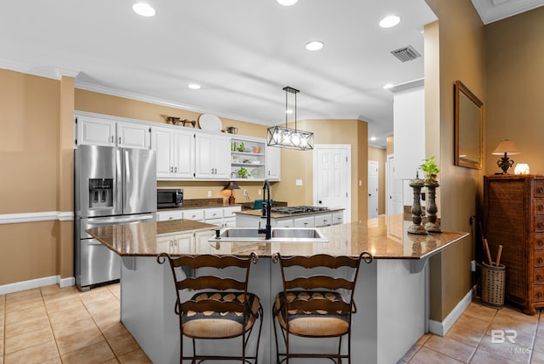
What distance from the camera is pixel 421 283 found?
2294 millimetres

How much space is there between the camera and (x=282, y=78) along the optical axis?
12.4ft

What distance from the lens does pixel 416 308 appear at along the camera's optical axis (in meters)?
2.20

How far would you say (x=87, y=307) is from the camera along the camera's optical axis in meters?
2.96

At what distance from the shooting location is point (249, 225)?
12.9 ft

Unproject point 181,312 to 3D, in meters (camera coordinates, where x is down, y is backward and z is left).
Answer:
(0.69, -1.49, 0.48)

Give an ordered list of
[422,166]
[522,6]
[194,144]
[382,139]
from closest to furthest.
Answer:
[422,166], [522,6], [194,144], [382,139]

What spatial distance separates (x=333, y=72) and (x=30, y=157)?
12.8 feet

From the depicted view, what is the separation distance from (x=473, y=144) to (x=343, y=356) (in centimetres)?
264

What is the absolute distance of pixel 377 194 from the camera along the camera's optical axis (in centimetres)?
961

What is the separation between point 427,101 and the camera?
235 centimetres

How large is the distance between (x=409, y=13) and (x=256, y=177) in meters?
4.37

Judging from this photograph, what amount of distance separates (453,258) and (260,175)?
420cm

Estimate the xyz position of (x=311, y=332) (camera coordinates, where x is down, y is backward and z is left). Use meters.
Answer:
(0.77, -1.44, -0.20)

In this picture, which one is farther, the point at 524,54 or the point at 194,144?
the point at 194,144

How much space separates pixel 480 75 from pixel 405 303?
112 inches

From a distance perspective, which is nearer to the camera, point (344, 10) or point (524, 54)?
point (344, 10)

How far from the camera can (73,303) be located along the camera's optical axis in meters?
3.07

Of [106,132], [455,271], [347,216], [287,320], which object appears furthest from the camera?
[347,216]

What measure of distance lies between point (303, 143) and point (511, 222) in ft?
8.48

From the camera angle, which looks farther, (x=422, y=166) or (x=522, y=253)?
(x=522, y=253)

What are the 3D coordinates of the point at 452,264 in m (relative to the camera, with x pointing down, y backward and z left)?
(0.75, -2.58, -1.65)

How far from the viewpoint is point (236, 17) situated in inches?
94.7
